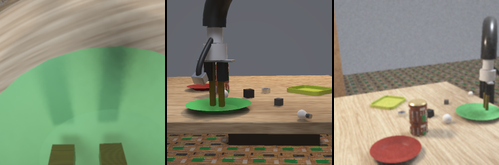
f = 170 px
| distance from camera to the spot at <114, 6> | 3.2 inches |
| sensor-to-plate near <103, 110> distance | 4.0 inches |
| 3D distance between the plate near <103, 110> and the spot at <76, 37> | 1.8 inches |
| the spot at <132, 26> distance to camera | 3.4 inches |
